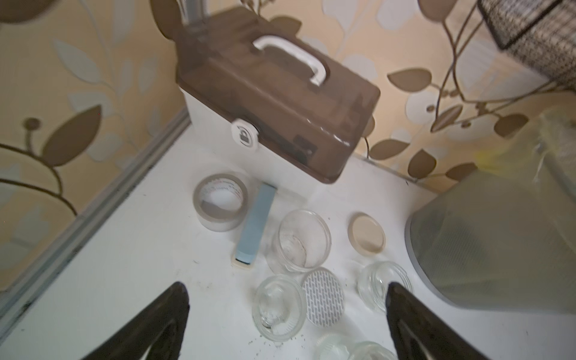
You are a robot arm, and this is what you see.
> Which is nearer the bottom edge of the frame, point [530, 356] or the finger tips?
Point [530, 356] is closer to the bottom edge than the finger tips.
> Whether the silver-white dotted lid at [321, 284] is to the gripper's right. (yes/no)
Yes
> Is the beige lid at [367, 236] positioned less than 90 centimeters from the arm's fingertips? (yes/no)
Yes
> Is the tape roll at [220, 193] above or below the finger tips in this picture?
The tape roll at [220, 193] appears above the finger tips in the picture.
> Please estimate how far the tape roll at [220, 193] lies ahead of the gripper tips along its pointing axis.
296 millimeters ahead.
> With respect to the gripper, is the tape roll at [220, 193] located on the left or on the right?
left
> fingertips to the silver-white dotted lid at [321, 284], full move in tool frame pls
It's 63 millimeters right, 240 millimeters down and 187 millimeters forward in the gripper's frame.
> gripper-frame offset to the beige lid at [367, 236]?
The hand-frame displacement from the fingertips to the beige lid at [367, 236] is 174 millimeters right, 213 millimeters down and 274 millimeters forward.
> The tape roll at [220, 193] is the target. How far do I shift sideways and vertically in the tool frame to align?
In the end effector's frame, pointing the fingers straight at the tape roll at [220, 193] calls for a shift of 137 millimeters left and 122 millimeters down.
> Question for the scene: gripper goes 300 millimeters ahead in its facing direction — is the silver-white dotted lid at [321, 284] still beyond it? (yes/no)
No
